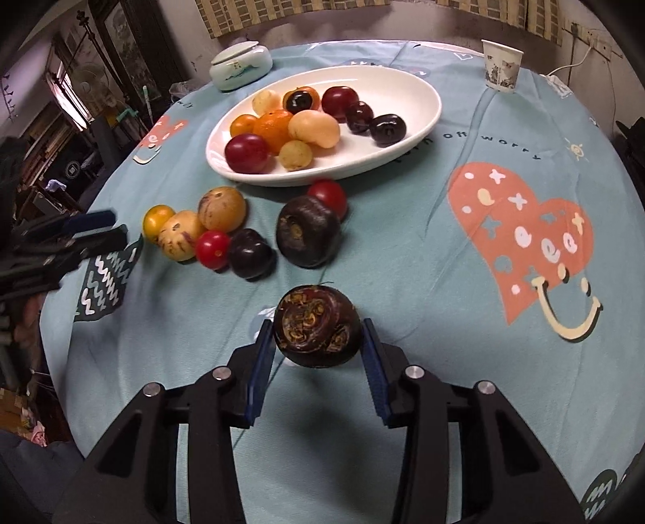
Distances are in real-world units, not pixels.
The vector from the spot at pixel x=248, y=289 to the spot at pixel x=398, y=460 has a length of 0.149 m.
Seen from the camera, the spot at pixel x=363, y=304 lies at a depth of 0.149 m.
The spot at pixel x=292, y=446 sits 0.116 m from the camera.
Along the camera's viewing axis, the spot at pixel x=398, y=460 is 0.100 m out.
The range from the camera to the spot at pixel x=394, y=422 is 0.063 m.
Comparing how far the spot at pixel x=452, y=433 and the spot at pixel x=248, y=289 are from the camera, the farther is the spot at pixel x=248, y=289.
